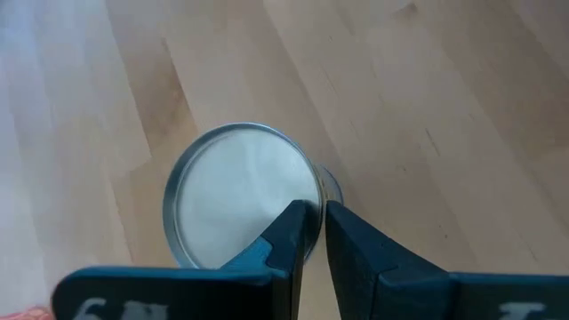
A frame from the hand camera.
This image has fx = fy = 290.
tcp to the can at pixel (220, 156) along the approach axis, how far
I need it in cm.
1.0 centimeters
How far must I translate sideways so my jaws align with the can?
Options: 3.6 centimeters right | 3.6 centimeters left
3.6 centimeters left
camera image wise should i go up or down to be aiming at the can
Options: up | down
up
